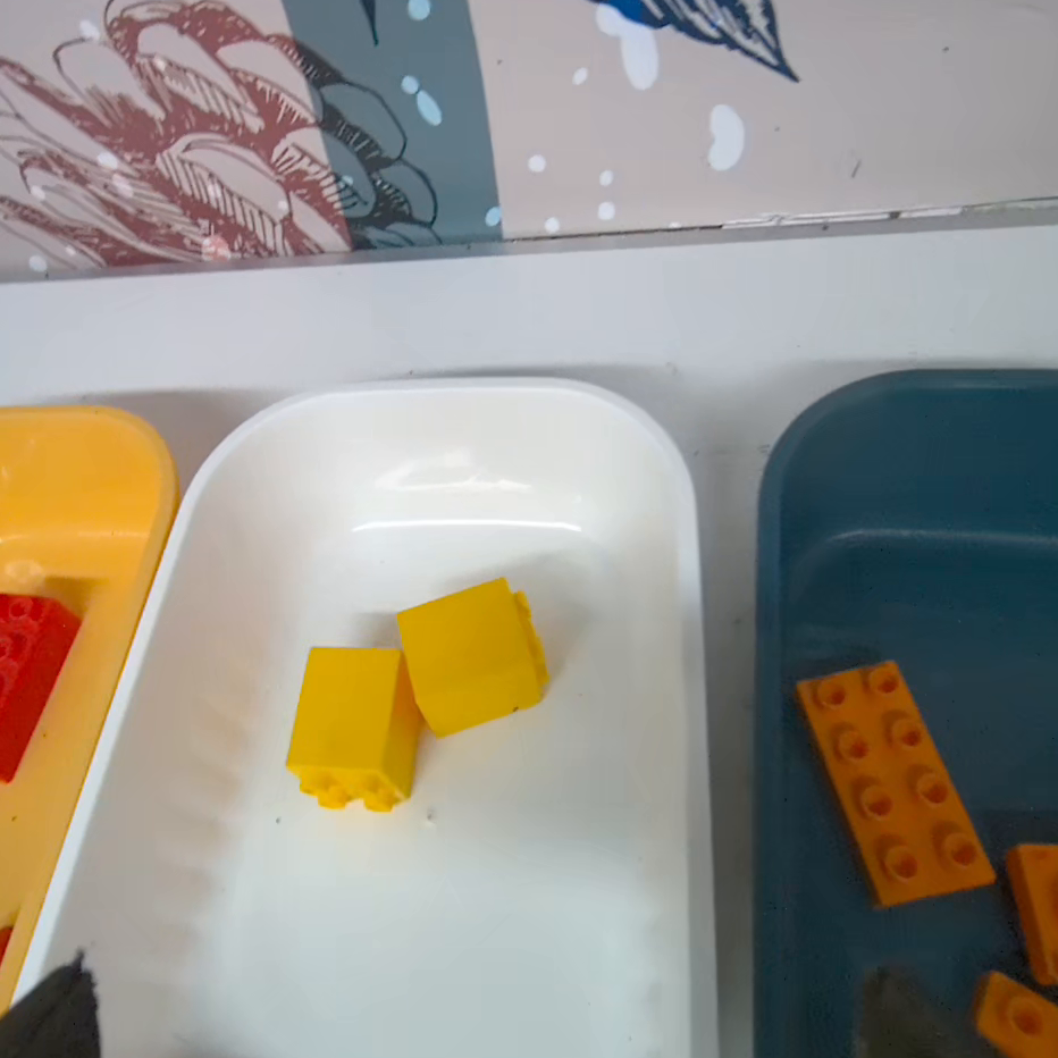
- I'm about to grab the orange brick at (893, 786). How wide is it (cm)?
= 3.2
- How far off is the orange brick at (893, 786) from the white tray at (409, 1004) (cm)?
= 15.5
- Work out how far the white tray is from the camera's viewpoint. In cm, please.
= 22.6
